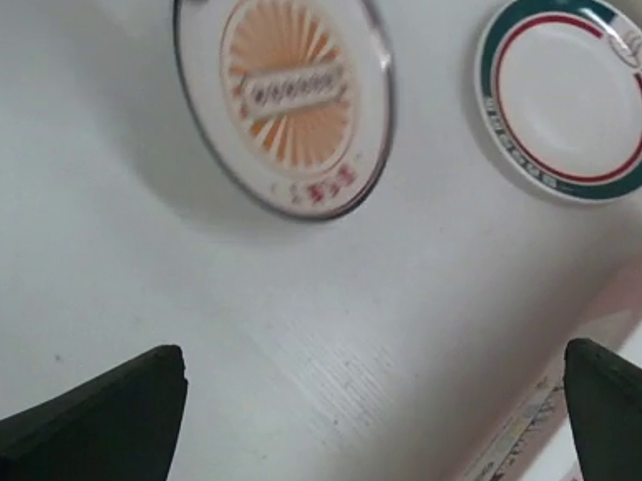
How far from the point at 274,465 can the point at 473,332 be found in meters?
0.163

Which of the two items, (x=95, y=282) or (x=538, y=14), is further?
(x=538, y=14)

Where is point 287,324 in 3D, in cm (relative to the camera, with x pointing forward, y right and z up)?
(43.2, -2.1, -5.5)

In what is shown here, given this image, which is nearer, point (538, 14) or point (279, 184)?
point (279, 184)

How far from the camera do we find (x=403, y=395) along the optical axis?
1.430 ft

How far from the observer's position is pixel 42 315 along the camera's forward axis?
0.408m

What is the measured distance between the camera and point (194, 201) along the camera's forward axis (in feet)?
1.441

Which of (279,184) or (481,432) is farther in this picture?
(481,432)

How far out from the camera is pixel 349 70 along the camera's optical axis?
1.322 ft

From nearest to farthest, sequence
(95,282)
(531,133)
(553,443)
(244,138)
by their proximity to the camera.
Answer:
(553,443) → (244,138) → (95,282) → (531,133)

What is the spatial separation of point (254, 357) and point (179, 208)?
0.108 metres

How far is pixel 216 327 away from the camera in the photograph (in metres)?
0.424

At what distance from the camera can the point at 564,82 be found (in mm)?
511

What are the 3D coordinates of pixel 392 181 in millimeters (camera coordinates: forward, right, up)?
(468, 51, 42)

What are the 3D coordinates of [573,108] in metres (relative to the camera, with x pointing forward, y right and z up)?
(0.507, 0.200, 0.105)

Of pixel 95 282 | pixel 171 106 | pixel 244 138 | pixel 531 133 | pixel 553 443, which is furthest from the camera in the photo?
pixel 531 133

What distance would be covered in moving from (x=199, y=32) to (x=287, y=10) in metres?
0.057

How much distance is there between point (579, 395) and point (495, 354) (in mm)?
336

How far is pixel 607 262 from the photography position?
48.8 cm

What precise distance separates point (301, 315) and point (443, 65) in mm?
220

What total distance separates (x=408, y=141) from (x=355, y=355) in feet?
0.524

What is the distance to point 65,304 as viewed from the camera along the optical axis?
41.2cm

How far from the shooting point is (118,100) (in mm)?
444
